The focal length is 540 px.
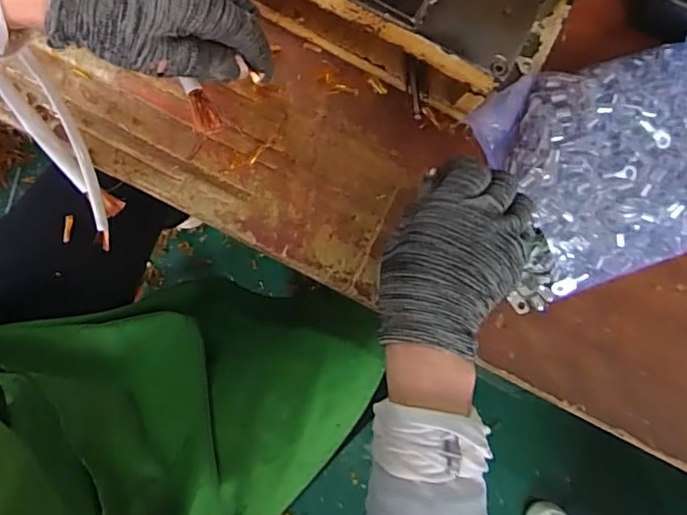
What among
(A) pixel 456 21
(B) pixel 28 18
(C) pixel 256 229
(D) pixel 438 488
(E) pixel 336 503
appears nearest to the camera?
(B) pixel 28 18

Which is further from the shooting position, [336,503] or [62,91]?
[336,503]

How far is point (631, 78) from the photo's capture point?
0.447m

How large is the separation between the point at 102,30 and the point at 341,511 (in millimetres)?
991

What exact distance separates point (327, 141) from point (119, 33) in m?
0.206

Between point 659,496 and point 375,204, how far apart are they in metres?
1.013

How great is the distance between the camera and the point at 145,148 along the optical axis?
42.4cm

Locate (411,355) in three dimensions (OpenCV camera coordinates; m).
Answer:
(0.039, 0.057, 0.350)

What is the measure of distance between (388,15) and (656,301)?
308mm

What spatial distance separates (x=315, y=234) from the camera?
0.437 metres

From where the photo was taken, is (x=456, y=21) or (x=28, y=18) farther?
(x=456, y=21)

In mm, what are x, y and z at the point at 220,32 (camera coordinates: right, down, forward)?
(-73, -134, 297)

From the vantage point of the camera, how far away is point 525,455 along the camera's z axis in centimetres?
112.6

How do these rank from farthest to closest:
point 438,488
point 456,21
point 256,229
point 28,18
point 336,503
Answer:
point 336,503 → point 256,229 → point 456,21 → point 438,488 → point 28,18

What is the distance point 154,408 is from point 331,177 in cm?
29.8

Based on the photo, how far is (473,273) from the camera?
348 mm

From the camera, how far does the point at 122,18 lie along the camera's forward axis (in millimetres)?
271

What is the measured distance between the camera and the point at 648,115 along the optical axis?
1.461 ft

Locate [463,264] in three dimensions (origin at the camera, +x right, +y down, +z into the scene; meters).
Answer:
(0.070, 0.001, 0.346)

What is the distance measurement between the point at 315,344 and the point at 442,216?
0.301m

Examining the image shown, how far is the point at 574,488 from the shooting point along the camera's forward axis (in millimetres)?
1109

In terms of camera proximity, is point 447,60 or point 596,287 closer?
point 447,60

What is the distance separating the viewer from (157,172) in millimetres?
424
